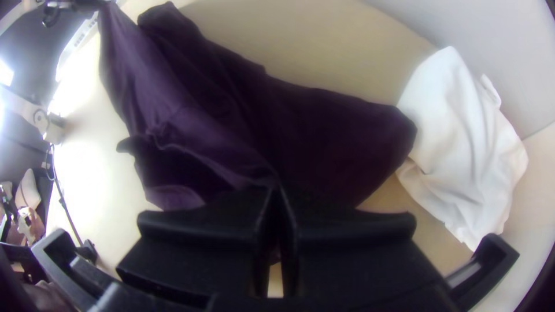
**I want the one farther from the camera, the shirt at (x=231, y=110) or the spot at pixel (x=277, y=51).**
the spot at pixel (x=277, y=51)

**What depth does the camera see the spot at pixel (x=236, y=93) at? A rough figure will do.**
215 millimetres

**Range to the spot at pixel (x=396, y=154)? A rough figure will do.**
186 millimetres

